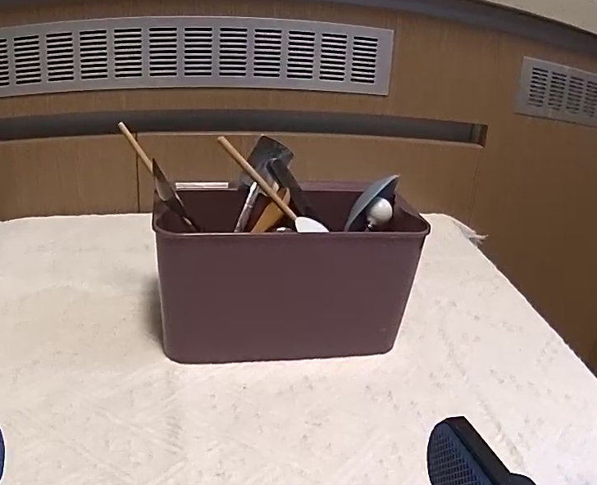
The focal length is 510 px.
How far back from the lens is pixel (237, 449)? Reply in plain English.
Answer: Roughly 284 millimetres from the viewpoint.
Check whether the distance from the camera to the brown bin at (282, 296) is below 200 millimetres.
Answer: no
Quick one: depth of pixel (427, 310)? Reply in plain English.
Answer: Approximately 446 millimetres.
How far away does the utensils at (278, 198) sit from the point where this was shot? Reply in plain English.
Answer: Around 363 millimetres.
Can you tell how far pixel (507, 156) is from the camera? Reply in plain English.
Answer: 651 millimetres or so.
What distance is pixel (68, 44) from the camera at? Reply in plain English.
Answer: 469 millimetres or so.
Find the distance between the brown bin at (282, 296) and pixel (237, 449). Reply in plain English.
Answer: Roughly 105 millimetres.
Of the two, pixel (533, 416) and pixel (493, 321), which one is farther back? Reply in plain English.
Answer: Farther: pixel (493, 321)
